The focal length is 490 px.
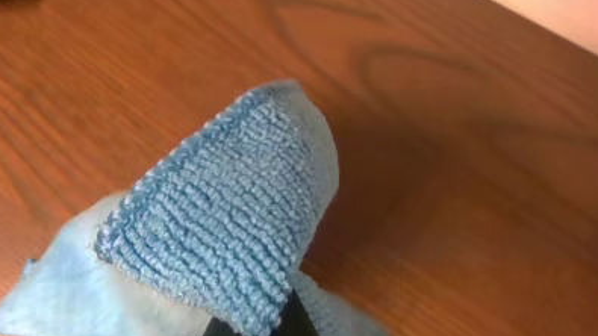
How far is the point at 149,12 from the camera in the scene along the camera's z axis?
39.3cm

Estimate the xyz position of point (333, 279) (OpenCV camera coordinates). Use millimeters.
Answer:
(23, 76, 348)

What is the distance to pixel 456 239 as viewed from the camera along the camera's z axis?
36.1 cm

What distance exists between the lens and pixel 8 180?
350 millimetres

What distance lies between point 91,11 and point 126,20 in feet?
0.104

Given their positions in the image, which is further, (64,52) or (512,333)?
(64,52)

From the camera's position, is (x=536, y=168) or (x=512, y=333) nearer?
(x=512, y=333)

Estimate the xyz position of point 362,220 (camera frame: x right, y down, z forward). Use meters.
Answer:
(0.044, 0.037, 0.360)

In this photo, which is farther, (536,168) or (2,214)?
(536,168)

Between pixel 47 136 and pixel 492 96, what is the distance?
0.345 metres

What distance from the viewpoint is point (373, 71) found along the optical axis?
1.284 feet

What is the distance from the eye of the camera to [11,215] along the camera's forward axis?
1.127ft

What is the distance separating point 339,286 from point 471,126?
0.157 meters

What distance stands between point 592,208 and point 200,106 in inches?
11.63

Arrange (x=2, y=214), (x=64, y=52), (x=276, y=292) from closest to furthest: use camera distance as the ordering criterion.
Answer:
(x=276, y=292) → (x=2, y=214) → (x=64, y=52)

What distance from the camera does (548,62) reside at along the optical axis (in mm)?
404

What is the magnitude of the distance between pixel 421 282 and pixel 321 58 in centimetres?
18.3

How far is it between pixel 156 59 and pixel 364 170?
18.5 cm

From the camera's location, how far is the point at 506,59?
1.318 ft

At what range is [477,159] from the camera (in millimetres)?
378

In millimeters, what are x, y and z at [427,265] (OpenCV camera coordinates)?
(88, 67, 355)

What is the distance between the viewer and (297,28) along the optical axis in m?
0.397

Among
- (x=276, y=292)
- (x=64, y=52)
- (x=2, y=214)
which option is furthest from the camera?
(x=64, y=52)
